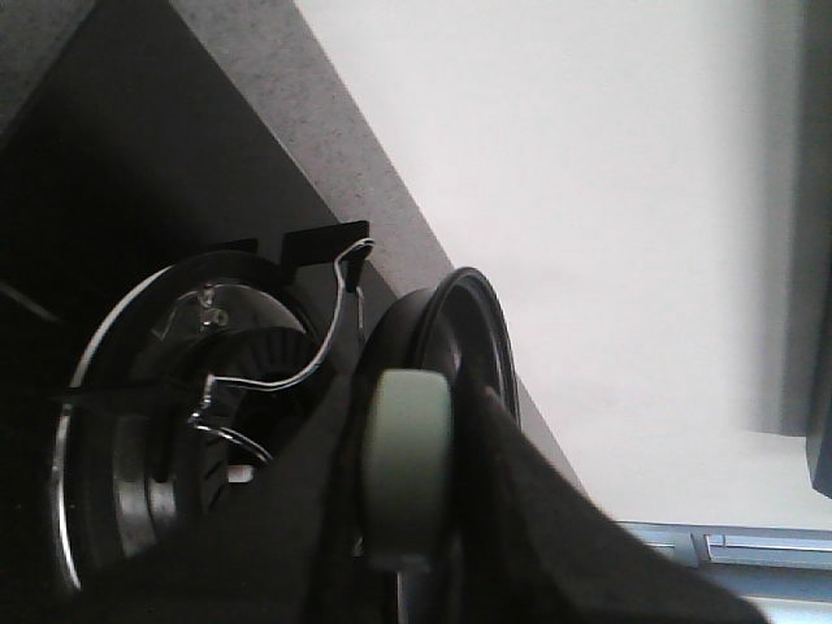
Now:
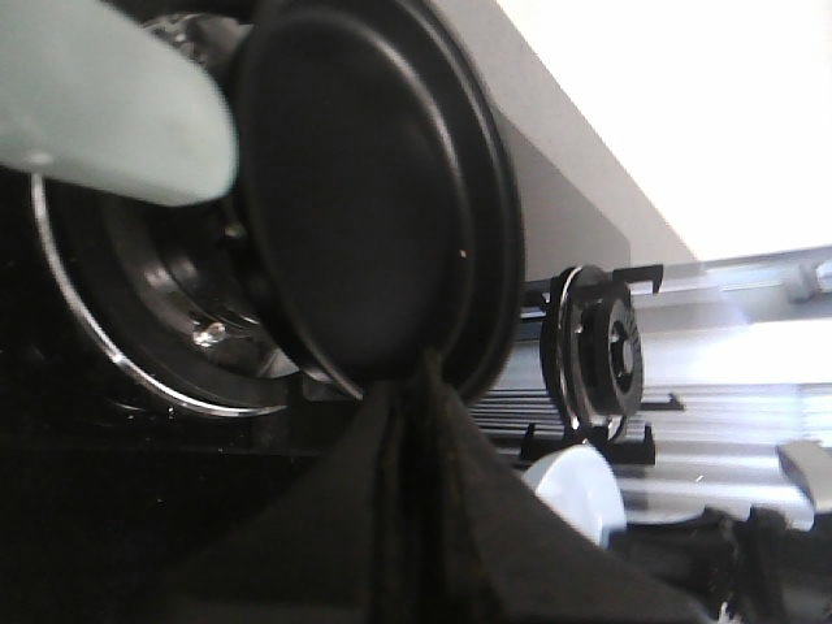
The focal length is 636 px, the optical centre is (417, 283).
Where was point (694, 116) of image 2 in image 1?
[611, 391]
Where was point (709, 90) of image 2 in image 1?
[625, 373]
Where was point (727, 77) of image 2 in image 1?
[641, 367]
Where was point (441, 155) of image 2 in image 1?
hidden
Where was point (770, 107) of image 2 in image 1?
[675, 397]
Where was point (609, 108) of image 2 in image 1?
[538, 370]
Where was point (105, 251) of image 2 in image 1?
[106, 505]
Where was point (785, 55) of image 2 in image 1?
[690, 360]
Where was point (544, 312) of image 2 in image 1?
hidden
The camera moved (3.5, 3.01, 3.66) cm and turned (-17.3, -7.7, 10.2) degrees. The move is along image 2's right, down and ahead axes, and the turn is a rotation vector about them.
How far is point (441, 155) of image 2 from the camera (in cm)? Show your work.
Same point in image 1: hidden, so can't triangulate
Depth by eye ≈ 29.2 cm
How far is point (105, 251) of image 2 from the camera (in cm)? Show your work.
Same point in image 1: (106, 505)
Lens distortion: small
Corrected for the turn = (106, 505) rotated by (17.3, 7.7, -10.2) degrees = (244, 338)
Disparity in x = 244 − 105 = 139 px
Pixels from centre = 244 − 417 = -173 px
Depth = (focal length × move right − pixels from centre × move ahead) / disparity = (636 × 3.5 − (-173) × 3.66) / 139 = (2226 − (-633.18)) / 139 = 2859.18 / 139 = 20.6 cm
